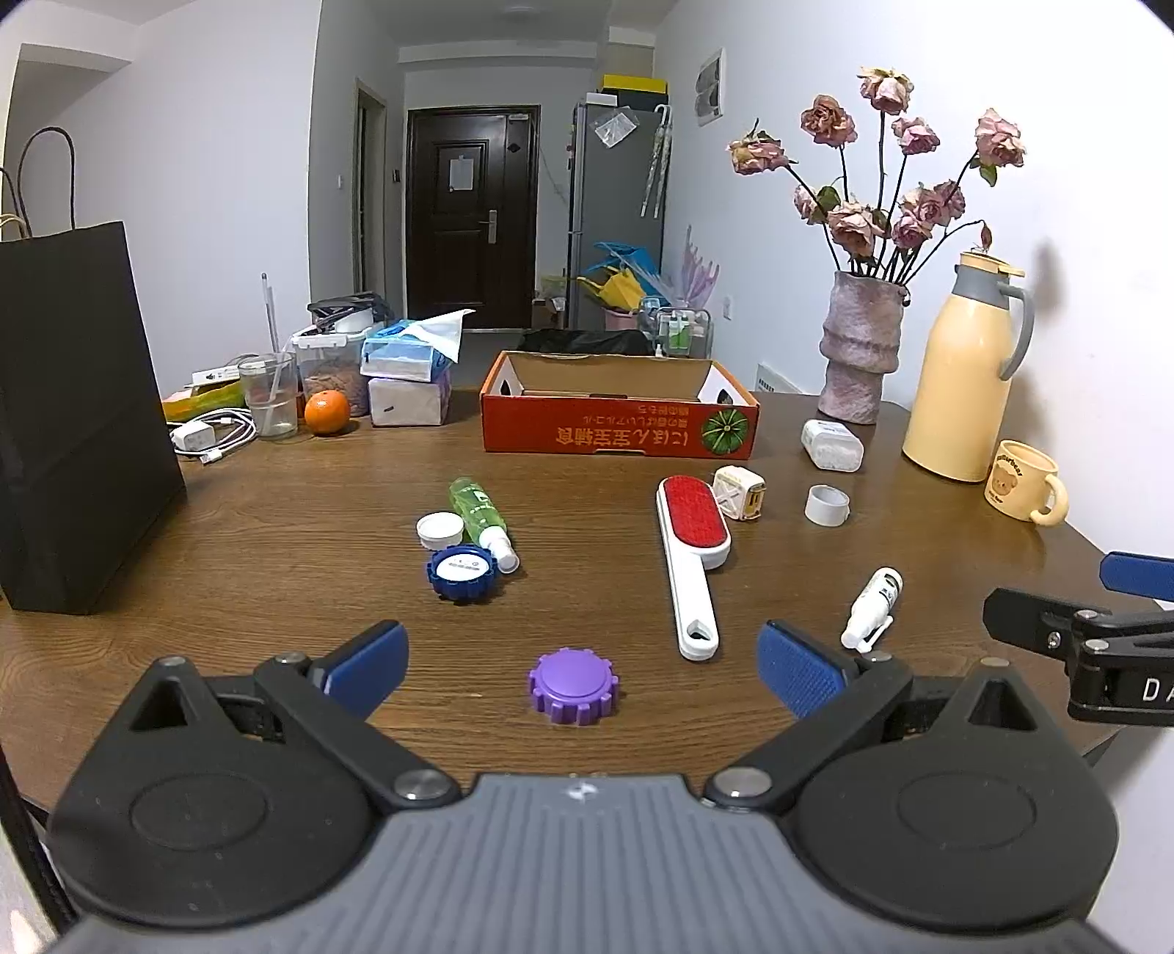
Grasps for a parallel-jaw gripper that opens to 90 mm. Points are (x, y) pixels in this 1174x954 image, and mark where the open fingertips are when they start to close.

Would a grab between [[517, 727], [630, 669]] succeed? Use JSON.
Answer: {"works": true}

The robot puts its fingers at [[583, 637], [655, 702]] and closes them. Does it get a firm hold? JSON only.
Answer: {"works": false, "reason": "slips"}

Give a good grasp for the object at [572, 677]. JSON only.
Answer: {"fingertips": [[511, 688], [632, 693]]}

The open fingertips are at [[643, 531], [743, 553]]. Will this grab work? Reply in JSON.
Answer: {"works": true}

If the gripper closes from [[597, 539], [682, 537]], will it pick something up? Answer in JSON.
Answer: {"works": false, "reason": "finger_hits_object"}

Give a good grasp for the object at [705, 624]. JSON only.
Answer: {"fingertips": [[652, 561], [740, 564]]}

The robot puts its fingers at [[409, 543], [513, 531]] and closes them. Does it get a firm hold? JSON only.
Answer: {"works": true}

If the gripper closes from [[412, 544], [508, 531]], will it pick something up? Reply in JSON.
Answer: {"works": true}

